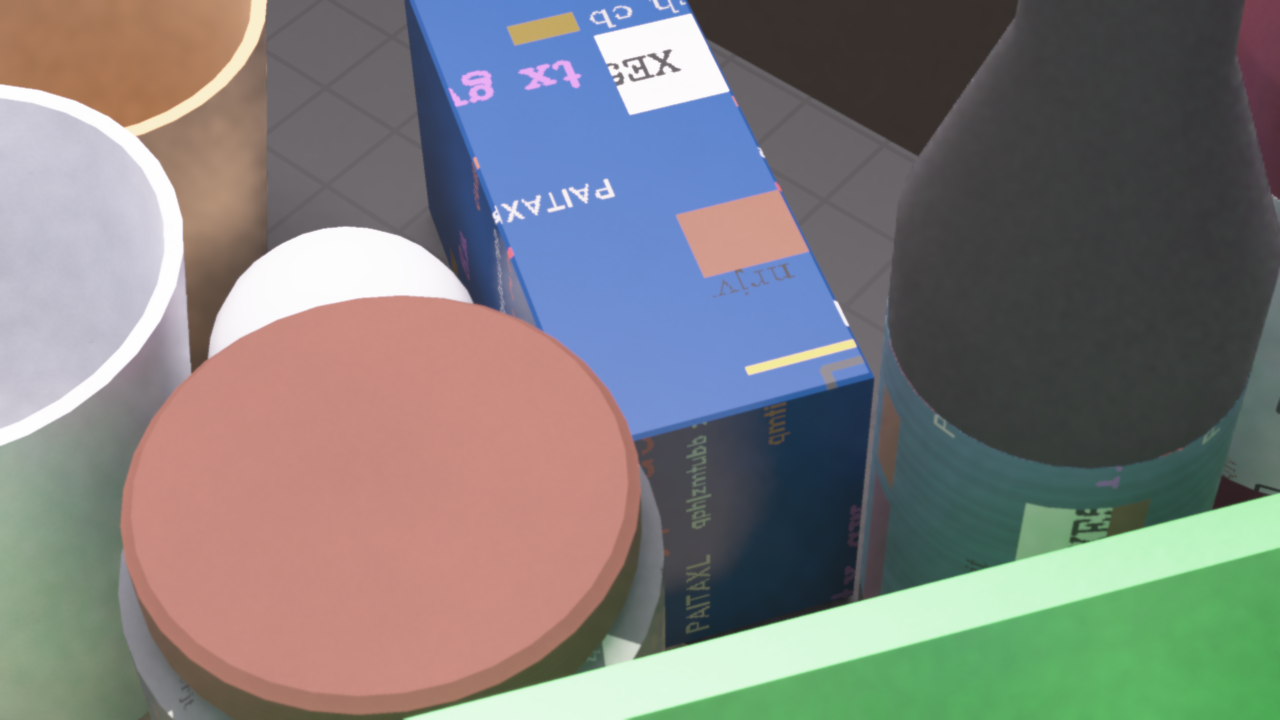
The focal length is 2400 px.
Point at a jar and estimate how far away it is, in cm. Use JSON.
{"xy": [385, 520], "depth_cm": 37.6}
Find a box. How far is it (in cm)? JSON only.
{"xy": [656, 280], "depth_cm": 45.8}
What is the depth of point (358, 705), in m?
0.356
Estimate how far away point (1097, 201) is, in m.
0.344
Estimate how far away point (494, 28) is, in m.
0.504
